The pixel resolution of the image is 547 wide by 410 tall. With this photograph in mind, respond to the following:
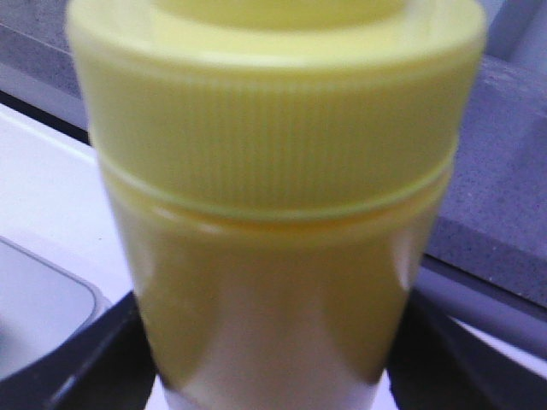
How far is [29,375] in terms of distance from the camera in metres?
0.07

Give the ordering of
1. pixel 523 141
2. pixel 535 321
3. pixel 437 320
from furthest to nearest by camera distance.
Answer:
pixel 523 141 > pixel 535 321 > pixel 437 320

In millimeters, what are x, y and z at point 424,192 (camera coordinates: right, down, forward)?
(24, 0, 66)

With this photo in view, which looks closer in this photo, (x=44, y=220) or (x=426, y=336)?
(x=426, y=336)

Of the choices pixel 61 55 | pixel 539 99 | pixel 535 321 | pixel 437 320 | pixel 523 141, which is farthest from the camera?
pixel 539 99

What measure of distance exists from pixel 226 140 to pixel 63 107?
1.492ft

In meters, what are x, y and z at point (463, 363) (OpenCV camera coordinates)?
(0.032, 0.028, 0.071)

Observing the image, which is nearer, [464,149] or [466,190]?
[466,190]

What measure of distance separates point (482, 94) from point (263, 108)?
622 millimetres

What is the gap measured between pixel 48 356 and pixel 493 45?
92.5 cm

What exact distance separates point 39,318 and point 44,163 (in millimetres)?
210

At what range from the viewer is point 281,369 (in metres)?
0.07

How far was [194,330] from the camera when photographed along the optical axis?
0.226ft

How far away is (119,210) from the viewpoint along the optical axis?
6.3 cm

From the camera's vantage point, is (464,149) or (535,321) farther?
(464,149)

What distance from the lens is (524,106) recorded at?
582mm

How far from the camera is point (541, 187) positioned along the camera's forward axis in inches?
15.37

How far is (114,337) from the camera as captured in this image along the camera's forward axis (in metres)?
0.08

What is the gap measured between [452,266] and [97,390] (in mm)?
345

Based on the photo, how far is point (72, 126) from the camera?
0.45 metres

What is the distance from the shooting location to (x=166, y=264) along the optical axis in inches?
2.40

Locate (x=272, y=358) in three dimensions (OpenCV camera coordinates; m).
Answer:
(0.000, 0.026, 0.068)

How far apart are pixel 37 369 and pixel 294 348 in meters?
0.04
